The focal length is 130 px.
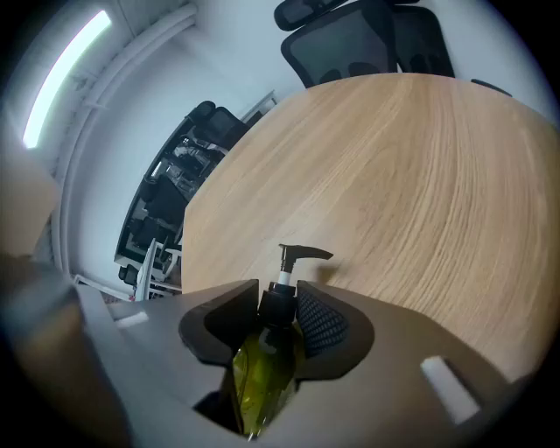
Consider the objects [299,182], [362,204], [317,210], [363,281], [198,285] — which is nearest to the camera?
[363,281]

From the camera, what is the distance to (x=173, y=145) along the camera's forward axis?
1.406 metres

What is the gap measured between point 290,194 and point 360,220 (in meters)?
0.092

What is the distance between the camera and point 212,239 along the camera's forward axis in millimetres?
244

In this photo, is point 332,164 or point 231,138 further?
point 231,138

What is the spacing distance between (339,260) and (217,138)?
43.73 inches

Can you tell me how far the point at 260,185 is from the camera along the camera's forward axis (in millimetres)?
219

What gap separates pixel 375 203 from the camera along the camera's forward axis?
0.323ft

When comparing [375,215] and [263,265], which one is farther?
[263,265]

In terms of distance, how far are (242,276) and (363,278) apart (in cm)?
13.1

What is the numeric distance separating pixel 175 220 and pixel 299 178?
1.115m

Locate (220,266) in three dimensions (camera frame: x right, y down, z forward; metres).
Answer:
(-0.093, 0.069, 0.188)

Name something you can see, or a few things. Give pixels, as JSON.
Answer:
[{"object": "bottle", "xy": [262, 373]}]

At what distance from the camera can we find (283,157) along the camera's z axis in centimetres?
21.6

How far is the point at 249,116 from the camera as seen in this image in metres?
1.036

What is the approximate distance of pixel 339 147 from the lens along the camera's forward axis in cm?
14.9

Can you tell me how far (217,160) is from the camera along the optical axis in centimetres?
127.5

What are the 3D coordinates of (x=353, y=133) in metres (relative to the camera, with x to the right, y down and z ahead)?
(0.097, -0.118, 0.143)
